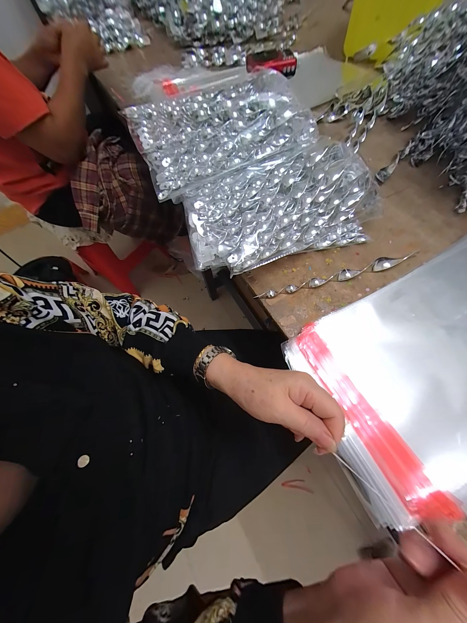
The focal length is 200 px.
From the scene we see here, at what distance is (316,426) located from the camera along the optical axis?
0.639ft

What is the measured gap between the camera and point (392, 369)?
28.1 cm

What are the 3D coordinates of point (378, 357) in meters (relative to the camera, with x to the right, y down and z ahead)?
(0.203, 0.065, 0.288)

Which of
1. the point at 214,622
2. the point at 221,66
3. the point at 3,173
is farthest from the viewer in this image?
the point at 221,66

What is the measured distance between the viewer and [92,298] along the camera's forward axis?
255mm

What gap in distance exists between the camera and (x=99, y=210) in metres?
0.58

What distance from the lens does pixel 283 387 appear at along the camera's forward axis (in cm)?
20.1

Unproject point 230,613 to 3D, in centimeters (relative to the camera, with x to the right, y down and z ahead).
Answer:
(-0.3, 27.5, 18.6)

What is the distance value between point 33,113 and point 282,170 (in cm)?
55.3

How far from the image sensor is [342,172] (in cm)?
34.4

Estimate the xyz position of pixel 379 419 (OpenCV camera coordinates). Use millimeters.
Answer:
(188, 139, 263)

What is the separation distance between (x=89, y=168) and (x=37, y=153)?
0.341ft

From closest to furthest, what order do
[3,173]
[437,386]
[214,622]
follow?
[214,622], [437,386], [3,173]

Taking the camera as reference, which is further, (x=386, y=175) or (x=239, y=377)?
(x=386, y=175)

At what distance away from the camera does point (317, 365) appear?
28.8 cm

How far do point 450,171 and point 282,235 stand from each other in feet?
1.23

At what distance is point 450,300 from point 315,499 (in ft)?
2.78

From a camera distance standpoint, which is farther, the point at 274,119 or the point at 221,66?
the point at 221,66

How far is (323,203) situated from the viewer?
335mm

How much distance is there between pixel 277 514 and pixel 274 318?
2.810ft

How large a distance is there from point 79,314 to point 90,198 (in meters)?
0.54

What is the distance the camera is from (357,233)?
14.23 inches

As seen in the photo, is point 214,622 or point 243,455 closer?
point 214,622
